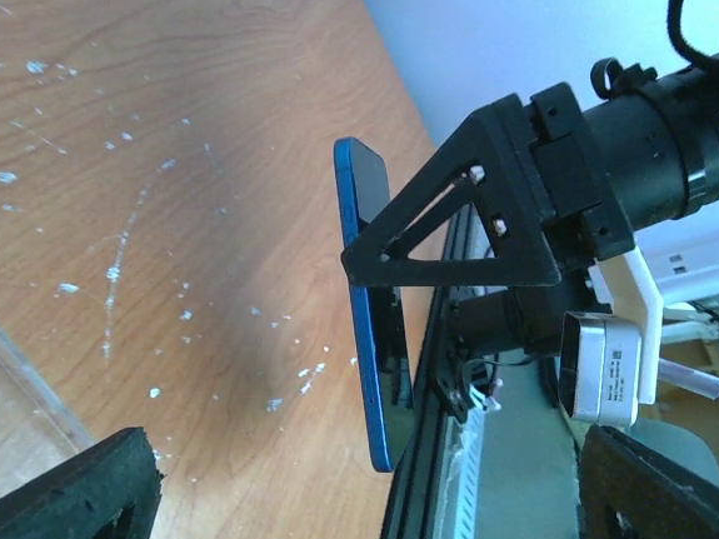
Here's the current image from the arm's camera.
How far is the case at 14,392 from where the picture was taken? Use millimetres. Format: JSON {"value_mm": 164}
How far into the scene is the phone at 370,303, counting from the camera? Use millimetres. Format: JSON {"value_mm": 203}
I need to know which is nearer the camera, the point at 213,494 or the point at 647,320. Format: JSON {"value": "point at 647,320"}
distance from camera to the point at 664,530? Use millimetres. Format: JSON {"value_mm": 67}
